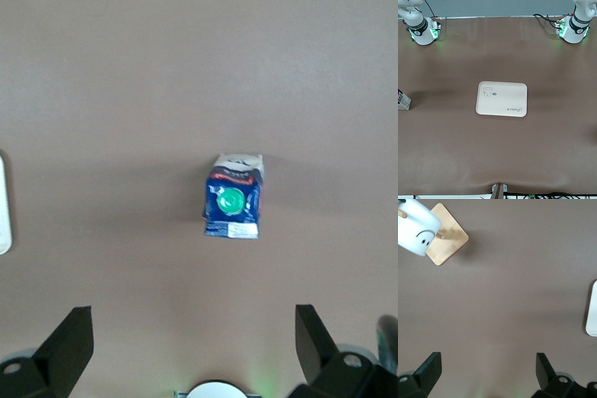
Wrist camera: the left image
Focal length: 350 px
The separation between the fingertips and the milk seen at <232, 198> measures 26.8 cm.
